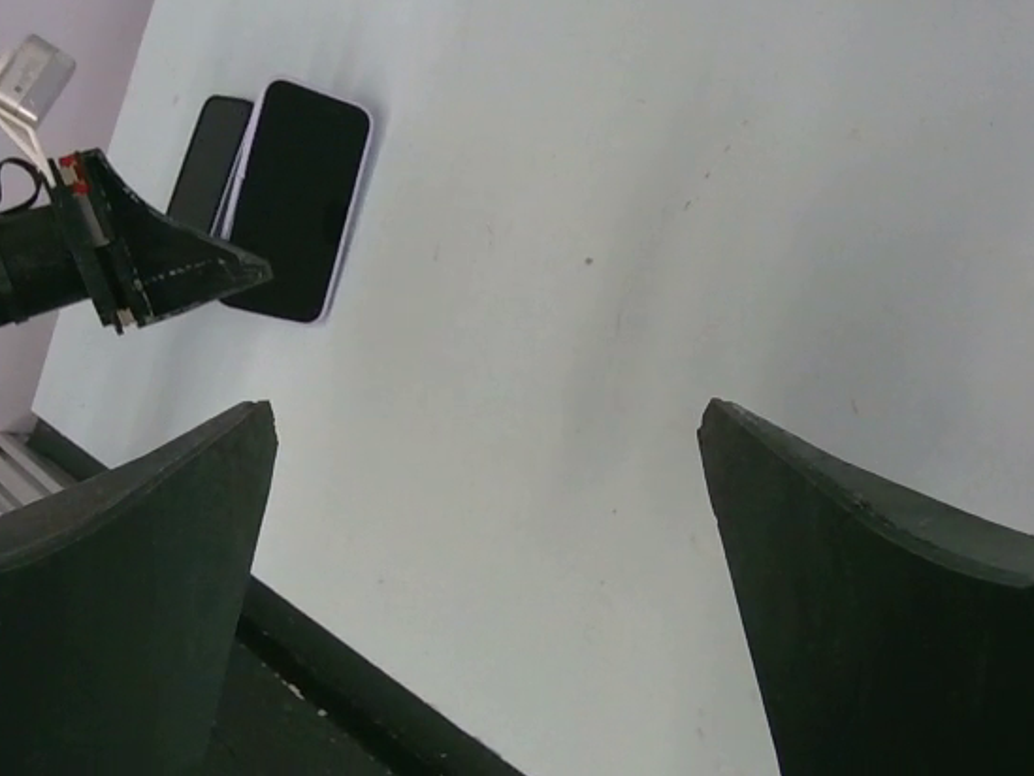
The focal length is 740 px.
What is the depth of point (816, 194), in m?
0.318
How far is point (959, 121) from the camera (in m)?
0.291
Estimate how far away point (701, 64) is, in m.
0.363
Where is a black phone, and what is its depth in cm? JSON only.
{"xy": [298, 176], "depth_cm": 46.6}
